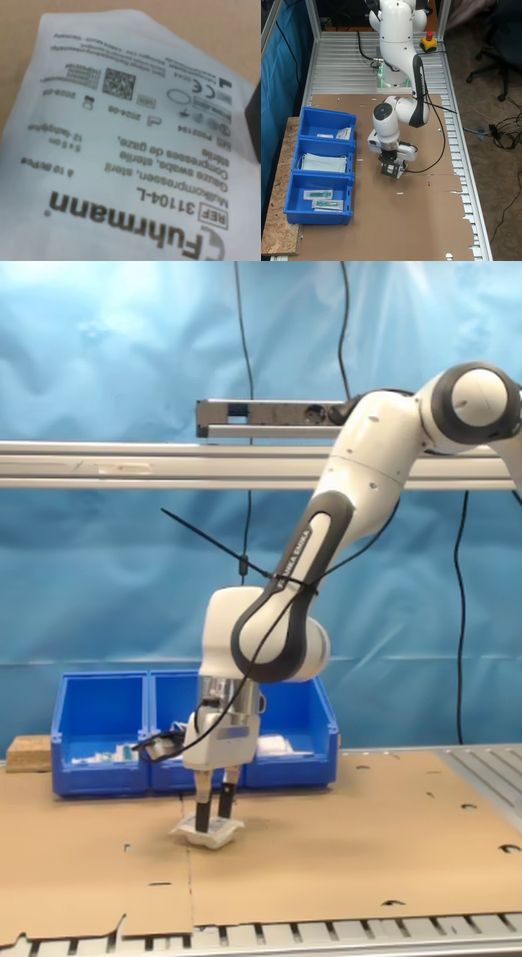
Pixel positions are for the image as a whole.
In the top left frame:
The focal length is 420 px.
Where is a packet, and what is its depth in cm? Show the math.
Pixel: (123, 177)
Edge pixels: (3, 134), (260, 197)
Apparent size = sqrt((260 - 3)**2 + (197 - 134)**2) = 265 px
Actual size ~ 6.7 cm
Distance = focal length * actual size / apparent size = 420 * 6.7 / 265 = 10.6 cm
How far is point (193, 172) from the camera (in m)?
0.100
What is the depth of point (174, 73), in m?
0.119
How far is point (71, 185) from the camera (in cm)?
9.6
